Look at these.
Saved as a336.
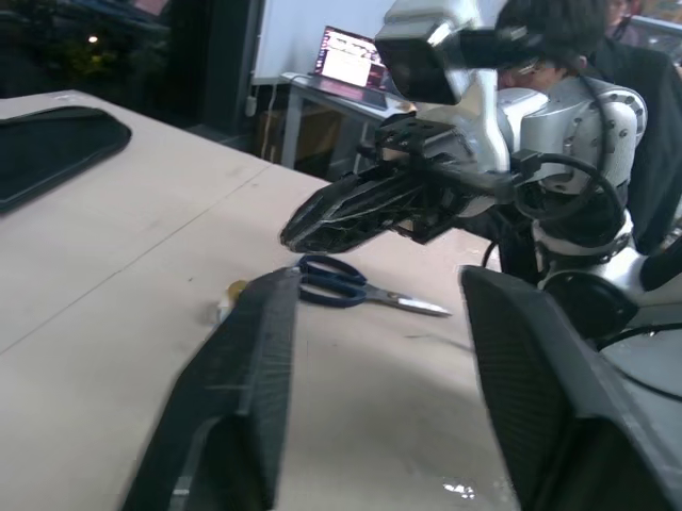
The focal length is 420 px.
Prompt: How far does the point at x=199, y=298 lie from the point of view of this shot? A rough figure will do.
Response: around 37 cm

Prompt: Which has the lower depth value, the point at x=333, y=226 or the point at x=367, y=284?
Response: the point at x=333, y=226

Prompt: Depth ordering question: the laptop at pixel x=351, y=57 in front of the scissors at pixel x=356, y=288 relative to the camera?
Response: no

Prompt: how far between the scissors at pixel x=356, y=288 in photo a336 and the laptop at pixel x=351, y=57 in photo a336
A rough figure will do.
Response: around 138 cm

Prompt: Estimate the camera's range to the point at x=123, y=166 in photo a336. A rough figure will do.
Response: around 54 cm

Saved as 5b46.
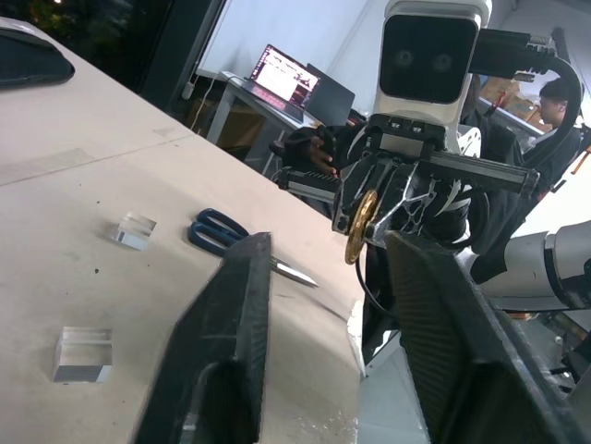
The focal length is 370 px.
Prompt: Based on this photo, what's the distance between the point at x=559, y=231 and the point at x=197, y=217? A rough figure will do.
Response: around 38 cm

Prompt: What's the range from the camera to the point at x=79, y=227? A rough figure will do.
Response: around 33 cm

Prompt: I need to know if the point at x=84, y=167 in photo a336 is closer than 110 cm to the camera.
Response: yes

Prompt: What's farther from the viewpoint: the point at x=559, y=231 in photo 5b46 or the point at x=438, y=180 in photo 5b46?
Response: the point at x=559, y=231 in photo 5b46

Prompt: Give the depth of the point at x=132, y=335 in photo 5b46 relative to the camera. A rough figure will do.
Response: around 27 cm

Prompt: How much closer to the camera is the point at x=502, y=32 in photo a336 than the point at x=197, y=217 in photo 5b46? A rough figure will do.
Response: 27 cm

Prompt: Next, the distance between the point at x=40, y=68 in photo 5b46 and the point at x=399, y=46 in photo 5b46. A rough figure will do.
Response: around 52 cm

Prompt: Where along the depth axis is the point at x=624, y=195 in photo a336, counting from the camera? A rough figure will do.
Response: around 28 cm

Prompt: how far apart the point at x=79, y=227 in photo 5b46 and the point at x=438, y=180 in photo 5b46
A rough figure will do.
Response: around 31 cm

